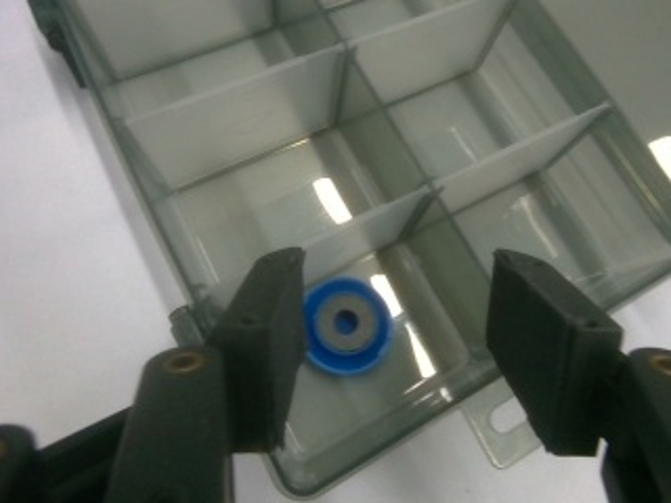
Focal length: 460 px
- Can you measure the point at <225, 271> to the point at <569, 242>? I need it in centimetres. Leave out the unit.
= 12
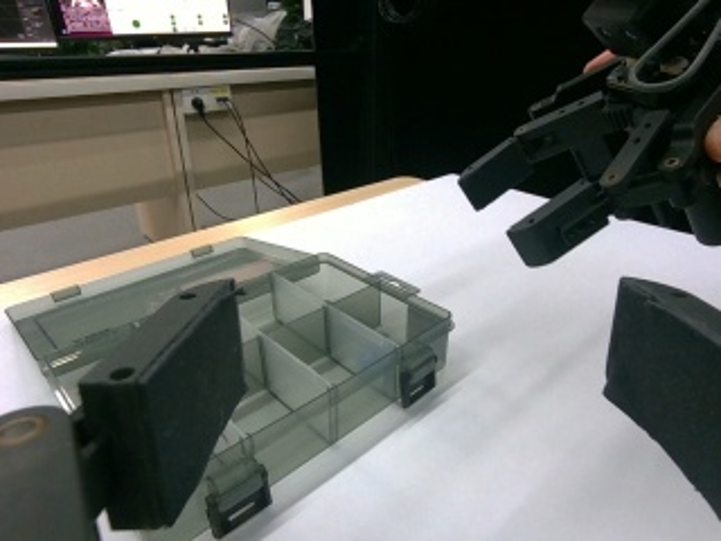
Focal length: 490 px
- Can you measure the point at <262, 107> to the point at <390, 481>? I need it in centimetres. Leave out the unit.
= 120
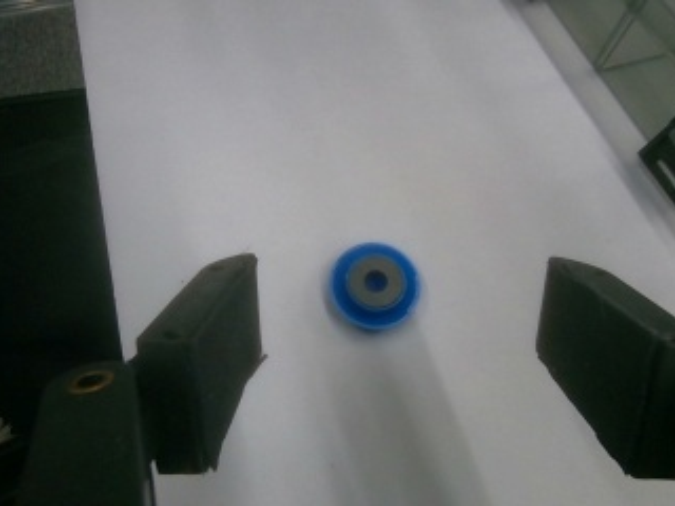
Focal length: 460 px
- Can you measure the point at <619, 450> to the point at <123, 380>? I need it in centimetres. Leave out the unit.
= 8
